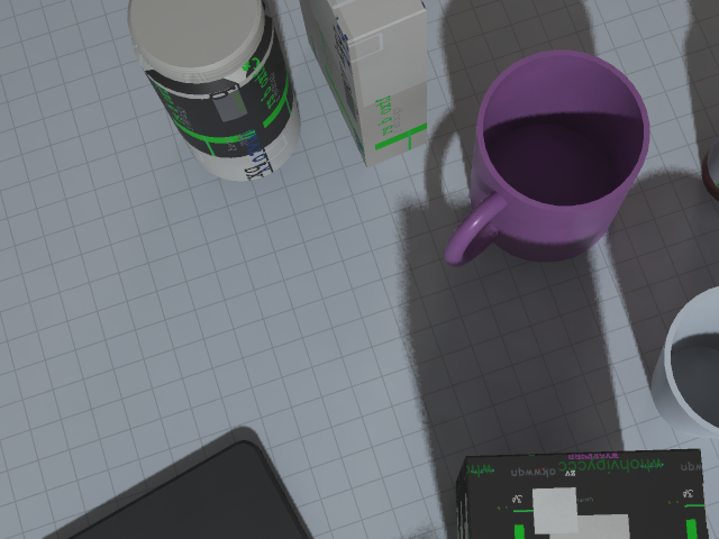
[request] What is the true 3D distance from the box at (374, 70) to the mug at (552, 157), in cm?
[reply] 15.7 cm
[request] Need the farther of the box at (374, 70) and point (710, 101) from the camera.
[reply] My answer is point (710, 101).
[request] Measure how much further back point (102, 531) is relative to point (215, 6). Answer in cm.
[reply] 8.4 cm farther.
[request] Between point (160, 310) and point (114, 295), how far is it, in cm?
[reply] I get 2.8 cm.
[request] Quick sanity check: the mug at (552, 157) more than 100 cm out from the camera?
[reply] No
